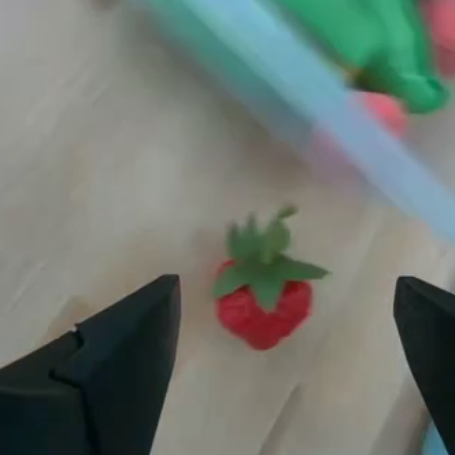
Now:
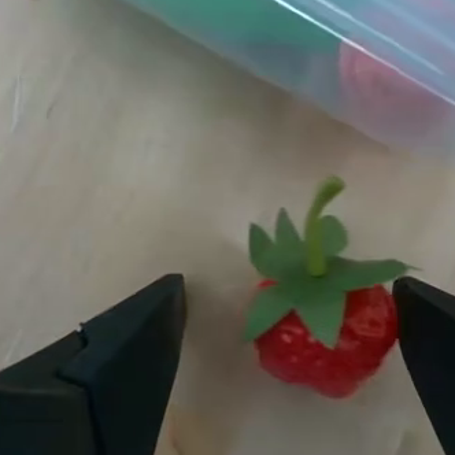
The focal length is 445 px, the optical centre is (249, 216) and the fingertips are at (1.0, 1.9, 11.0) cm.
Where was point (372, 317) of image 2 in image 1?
[298, 299]
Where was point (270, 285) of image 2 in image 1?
[232, 265]
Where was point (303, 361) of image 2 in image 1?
[247, 319]
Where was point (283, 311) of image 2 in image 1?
[239, 284]
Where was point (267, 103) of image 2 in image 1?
[252, 133]
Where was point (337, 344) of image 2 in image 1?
[273, 312]
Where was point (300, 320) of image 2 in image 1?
[251, 292]
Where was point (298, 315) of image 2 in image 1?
[249, 289]
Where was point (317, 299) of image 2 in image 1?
[264, 280]
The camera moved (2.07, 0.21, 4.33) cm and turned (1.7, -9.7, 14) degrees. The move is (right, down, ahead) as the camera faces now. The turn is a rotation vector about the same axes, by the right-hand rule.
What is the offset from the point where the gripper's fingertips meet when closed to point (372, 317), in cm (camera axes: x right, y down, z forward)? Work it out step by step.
Same point in image 1: (298, 299)
Lens distortion: small
With the camera's turn undone = (298, 299) rotated by (-1.7, 9.7, -14) degrees = (398, 292)
Parallax in x = 398 - 372 = 26 px
Pixels from centre = 398 - 249 = 149 px
Depth = (focal length * move right - pixels from centre * move ahead) / parallax = (445 * 2.07 - 149 * 4.33) / 26 = (921.15 - 645.17) / 26 = 275.98 / 26 = 10.6 cm
Right of the camera = (x - centre x) * depth / focal length = (372 - 249) * 10.6 / 445 = 2.9 cm
Down from the camera = (y - centre y) * depth / focal length = (317 - 216) * 10.6 / 445 = 2.4 cm
From the fingertips = (right, down, depth) - fingertips = (2.9, 2.4, 10.6) - (1.0, 1.9, 11.0) = (1.9, 0.5, -0.4) cm
If I closed now, would that point be between the fingertips? yes
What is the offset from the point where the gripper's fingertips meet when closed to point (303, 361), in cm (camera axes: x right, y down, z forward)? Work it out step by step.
Same point in image 1: (247, 319)
Lens distortion: small
With the camera's turn undone = (247, 319) rotated by (-1.7, 9.7, -14) degrees = (350, 323)
Parallax in x = 350 - 303 = 47 px
Pixels from centre = 350 - 249 = 101 px
Depth = (focal length * move right - pixels from centre * move ahead) / parallax = (445 * 2.07 - 101 * 4.33) / 47 = (921.15 - 437.33) / 47 = 483.82 / 47 = 10.3 cm
Right of the camera = (x - centre x) * depth / focal length = (303 - 249) * 10.3 / 445 = 1.2 cm
Down from the camera = (y - centre y) * depth / focal length = (361 - 216) * 10.3 / 445 = 3.4 cm
From the fingertips = (right, down, depth) - fingertips = (1.2, 3.4, 10.3) - (1.0, 1.9, 11.0) = (0.2, 1.5, -0.7) cm
If I closed now, would that point be between the fingertips? maybe
